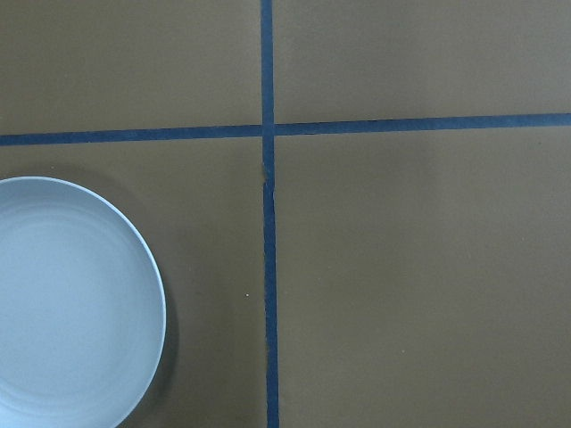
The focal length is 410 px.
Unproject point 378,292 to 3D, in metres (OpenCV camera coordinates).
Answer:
(0.078, 0.067, 0.349)

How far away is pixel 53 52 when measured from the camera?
1.215ft

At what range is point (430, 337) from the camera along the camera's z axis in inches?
13.60

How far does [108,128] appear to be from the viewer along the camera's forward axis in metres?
0.366

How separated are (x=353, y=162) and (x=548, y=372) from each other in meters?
0.236

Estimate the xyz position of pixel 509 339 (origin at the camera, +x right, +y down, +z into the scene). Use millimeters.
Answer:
(185, 105, 342)

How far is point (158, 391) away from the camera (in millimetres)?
360

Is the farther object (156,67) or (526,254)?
(156,67)

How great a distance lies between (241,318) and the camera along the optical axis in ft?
1.167

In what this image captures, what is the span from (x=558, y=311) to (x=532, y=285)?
30mm

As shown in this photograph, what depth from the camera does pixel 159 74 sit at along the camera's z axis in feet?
1.194

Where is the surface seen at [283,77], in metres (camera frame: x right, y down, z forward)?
(-0.003, -0.117, 0.357)

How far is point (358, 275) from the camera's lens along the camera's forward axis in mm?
350

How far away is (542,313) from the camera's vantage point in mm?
341

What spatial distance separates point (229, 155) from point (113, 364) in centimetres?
20.6

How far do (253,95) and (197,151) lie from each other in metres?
0.069

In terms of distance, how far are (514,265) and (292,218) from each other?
0.620ft

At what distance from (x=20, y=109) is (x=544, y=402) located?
0.519 metres

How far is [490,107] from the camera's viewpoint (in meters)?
0.346
